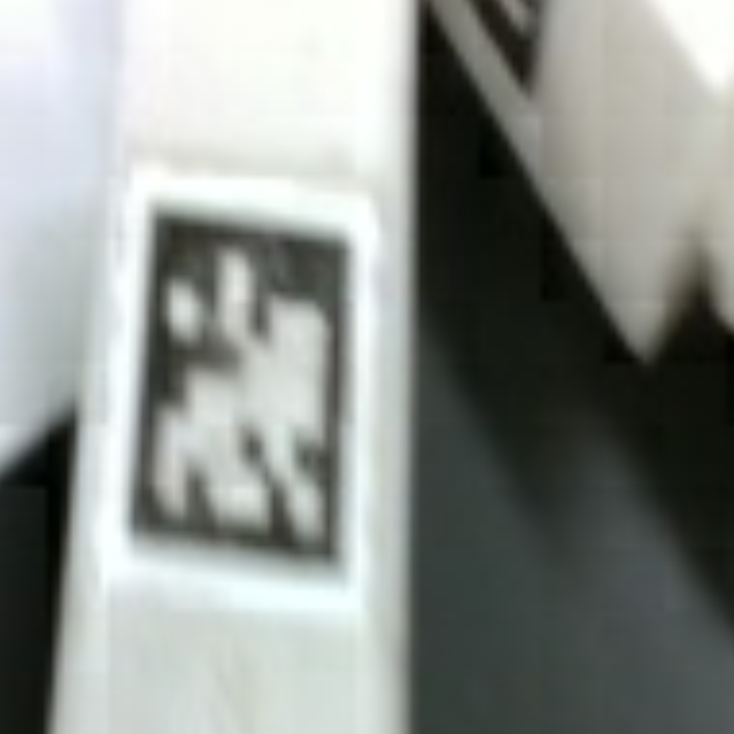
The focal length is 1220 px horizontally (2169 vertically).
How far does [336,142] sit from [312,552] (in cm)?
2.5

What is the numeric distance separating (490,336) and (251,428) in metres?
0.05

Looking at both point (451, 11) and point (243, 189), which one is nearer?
point (243, 189)

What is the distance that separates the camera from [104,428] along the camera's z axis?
112 millimetres

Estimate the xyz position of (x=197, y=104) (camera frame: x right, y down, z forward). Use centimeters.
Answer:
(-1.7, -1.5, 12.3)

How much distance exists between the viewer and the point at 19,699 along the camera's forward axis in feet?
0.44

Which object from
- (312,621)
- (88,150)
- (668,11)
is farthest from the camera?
(88,150)

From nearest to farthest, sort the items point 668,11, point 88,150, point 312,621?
point 312,621, point 668,11, point 88,150

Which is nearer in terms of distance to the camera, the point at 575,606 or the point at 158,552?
the point at 158,552

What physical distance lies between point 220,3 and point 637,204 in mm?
49

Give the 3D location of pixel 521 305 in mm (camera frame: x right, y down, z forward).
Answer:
(19, -4, 152)

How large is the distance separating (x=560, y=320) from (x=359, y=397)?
0.148 feet

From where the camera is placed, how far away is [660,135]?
0.14 meters

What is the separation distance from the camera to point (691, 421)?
0.15 m

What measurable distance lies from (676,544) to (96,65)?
7.9 cm

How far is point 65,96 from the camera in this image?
0.511 ft

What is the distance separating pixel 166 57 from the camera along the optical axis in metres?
0.12

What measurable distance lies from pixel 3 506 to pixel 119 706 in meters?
0.04

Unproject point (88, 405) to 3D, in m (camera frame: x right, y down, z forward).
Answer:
(-0.026, 0.002, 0.113)

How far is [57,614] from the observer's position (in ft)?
0.45

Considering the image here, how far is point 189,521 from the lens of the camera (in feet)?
0.36

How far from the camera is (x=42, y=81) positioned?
0.16 meters
